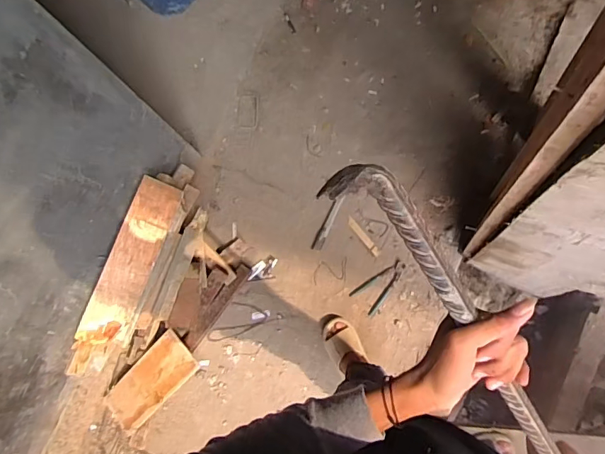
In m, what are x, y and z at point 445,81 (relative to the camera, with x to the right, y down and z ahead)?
(0.572, -0.581, 1.844)

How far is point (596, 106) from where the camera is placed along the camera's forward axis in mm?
594

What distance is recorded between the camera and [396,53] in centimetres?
195.2

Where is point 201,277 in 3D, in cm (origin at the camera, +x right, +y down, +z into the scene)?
(-36.5, 18.3, 162.8)

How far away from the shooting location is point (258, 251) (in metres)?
1.793

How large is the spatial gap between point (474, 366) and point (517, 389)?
10.2 centimetres

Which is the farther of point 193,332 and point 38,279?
point 193,332

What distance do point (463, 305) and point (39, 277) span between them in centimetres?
120.4

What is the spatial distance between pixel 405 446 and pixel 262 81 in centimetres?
174.2

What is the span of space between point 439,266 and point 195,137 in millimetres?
1667

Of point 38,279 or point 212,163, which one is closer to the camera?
point 38,279

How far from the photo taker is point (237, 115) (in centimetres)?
195.3

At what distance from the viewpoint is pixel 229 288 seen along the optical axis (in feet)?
5.736

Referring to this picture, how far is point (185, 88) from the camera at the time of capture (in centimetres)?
195.2

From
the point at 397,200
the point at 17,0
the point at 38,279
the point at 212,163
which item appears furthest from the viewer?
the point at 212,163

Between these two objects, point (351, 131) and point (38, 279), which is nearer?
point (38, 279)

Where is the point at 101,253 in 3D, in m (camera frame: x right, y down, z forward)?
(-0.639, 0.087, 1.439)

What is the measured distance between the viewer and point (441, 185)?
1.782 m

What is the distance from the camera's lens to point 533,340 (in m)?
2.421

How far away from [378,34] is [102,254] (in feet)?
4.711

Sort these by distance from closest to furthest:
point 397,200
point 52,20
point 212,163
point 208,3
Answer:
point 397,200, point 52,20, point 212,163, point 208,3

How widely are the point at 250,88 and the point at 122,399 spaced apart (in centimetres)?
136.2

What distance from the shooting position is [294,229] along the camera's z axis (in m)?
1.807
